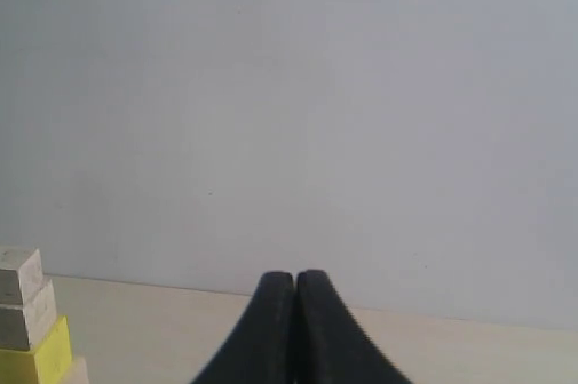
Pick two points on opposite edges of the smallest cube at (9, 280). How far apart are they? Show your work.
Real size: about 5.2 cm
Endpoints: (9, 247), (9, 303)
Size in pixels = 303 - 247 = 56 px
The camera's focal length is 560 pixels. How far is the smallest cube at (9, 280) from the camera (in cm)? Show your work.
Depth = focal length * real size / size in pixels = 560 * 5.2 / 56 = 52.0 cm
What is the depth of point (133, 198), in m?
0.81
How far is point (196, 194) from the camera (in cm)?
79.0
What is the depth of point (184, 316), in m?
0.81
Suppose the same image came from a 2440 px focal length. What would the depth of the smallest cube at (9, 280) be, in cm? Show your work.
Depth = focal length * real size / size in pixels = 2440 * 5.2 / 56 = 226.6 cm
